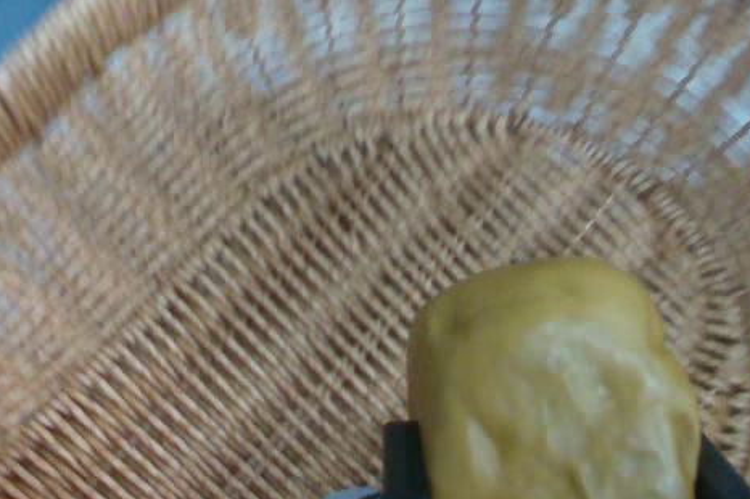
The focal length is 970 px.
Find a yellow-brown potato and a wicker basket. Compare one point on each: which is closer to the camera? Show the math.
Yellow-brown potato: at (552, 404), depth ~ 15.4 cm
Wicker basket: at (156, 256), depth ~ 29.5 cm
Depths: 15.4 < 29.5
Answer: yellow-brown potato
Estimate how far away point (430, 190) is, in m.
0.305
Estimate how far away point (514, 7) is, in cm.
29.1
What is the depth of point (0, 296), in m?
0.274
